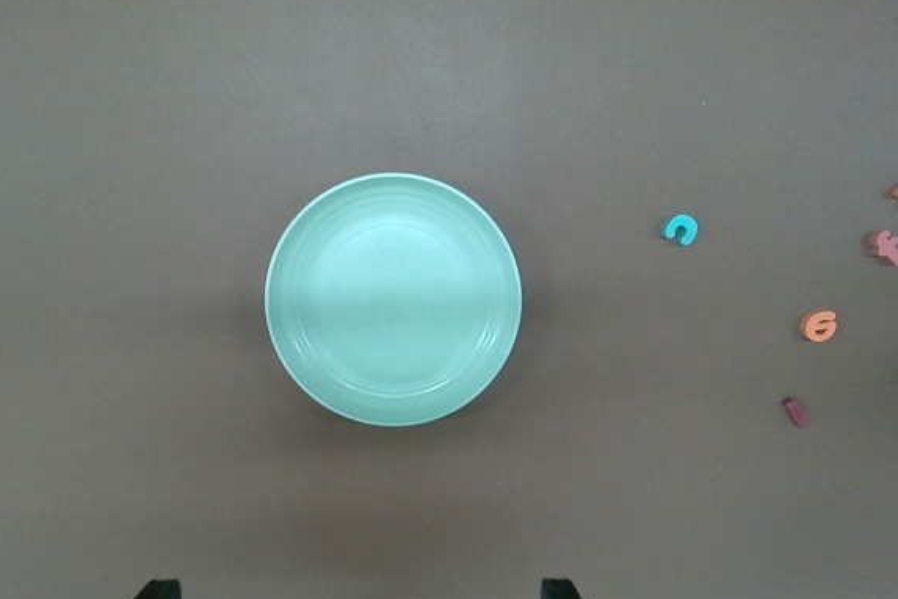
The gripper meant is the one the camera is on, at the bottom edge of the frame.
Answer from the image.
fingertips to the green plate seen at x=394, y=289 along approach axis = 0.330 m
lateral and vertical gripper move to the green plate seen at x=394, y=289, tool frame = right by 0.004 m; up by 0.092 m
